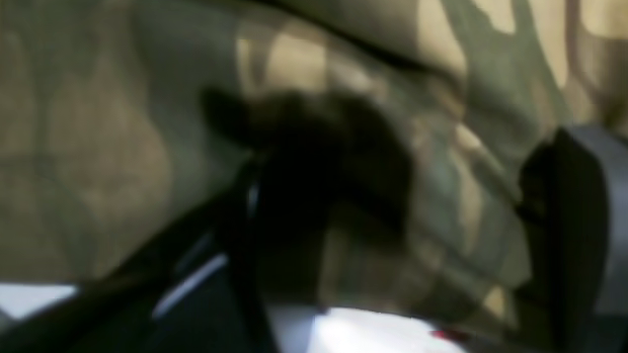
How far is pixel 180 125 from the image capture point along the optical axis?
12.2cm

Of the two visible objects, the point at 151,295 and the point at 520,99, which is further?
the point at 520,99

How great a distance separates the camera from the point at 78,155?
12.5cm

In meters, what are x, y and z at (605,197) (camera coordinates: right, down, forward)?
(0.041, 0.003, 0.071)

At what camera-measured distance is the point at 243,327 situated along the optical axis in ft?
0.295

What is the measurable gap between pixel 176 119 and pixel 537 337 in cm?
8.4

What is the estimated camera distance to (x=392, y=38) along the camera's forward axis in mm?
112

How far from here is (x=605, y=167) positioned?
0.073m

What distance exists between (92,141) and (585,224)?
97 mm

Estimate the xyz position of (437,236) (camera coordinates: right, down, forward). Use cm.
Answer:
(2.2, 1.1, 9.8)

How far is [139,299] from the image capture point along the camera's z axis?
74 mm

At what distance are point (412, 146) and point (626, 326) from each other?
47 mm

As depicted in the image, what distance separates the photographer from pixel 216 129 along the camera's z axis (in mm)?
120

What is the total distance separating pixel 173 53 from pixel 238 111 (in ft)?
0.054

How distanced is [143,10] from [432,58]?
5.7 centimetres

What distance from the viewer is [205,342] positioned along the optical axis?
8.3 centimetres

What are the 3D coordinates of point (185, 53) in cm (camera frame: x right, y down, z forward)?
(-2.3, -2.4, 11.8)

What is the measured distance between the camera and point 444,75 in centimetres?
11.1

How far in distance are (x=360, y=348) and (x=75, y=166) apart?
0.225 feet
